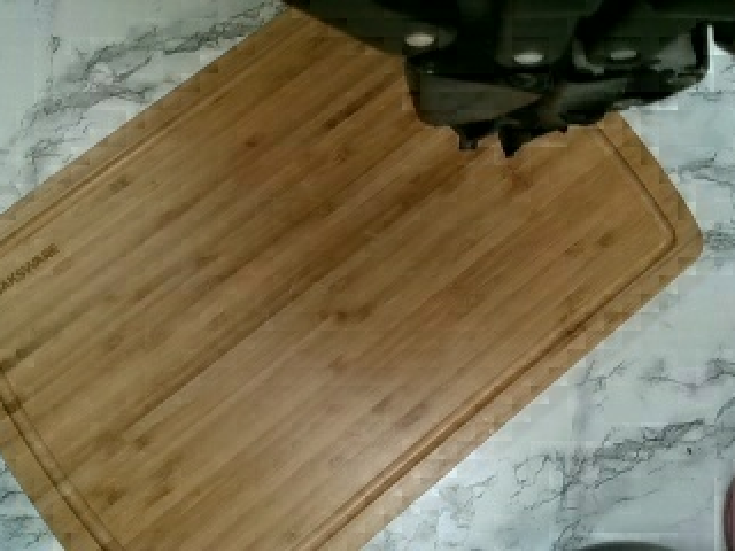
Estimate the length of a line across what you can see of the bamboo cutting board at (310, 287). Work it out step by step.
Real span ≈ 29.5 cm
Edge pixels: (170, 93), (445, 472)
Span in the image = √((445 − 170)² + (472 − 93)²) = 468 px
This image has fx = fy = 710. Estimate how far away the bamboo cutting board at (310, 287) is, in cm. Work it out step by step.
Distance from the camera = focal length × real span / span in the image = 710 × 29.5 / 468 = 44.8 cm
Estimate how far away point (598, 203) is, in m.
0.44
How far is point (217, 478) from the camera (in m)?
0.41
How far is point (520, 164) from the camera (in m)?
0.45
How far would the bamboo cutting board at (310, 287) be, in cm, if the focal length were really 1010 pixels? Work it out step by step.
Distance from the camera = focal length × real span / span in the image = 1010 × 29.5 / 468 = 63.7 cm
